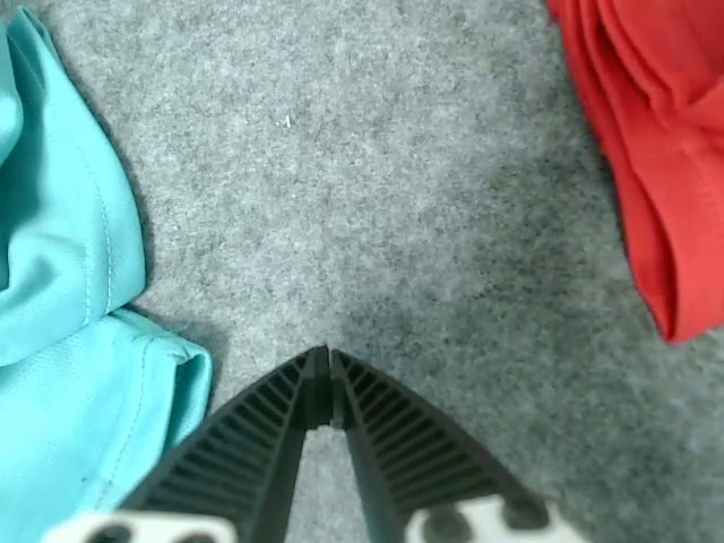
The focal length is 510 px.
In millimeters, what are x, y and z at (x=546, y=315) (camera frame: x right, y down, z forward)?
(51, 12, 140)

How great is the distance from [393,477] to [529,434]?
0.07 meters

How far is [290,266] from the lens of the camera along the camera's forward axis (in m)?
0.15

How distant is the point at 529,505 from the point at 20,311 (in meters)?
0.14

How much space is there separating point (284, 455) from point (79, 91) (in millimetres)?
148

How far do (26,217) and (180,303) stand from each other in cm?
5.4

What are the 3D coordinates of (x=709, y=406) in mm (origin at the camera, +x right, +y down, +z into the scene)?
(89, 34, 130)

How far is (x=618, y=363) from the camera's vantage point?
135mm

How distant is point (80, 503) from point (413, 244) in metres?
0.12

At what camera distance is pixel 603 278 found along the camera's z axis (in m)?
0.14

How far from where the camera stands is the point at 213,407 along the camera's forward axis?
149 mm

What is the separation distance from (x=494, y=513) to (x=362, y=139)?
0.11m

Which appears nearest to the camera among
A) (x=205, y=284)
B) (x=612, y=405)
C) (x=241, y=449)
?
(x=241, y=449)

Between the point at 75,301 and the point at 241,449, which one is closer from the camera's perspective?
the point at 241,449

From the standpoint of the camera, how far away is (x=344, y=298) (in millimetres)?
149

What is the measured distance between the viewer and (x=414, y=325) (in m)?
0.14

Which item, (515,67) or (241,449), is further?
(515,67)

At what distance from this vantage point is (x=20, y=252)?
0.15 m

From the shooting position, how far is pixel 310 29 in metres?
0.16

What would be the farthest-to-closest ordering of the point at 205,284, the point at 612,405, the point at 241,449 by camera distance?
1. the point at 205,284
2. the point at 612,405
3. the point at 241,449

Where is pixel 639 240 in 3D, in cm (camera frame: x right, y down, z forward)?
(7.3, -0.9, 13.5)

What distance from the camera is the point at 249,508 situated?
0.08m

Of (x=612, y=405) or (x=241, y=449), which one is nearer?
(x=241, y=449)
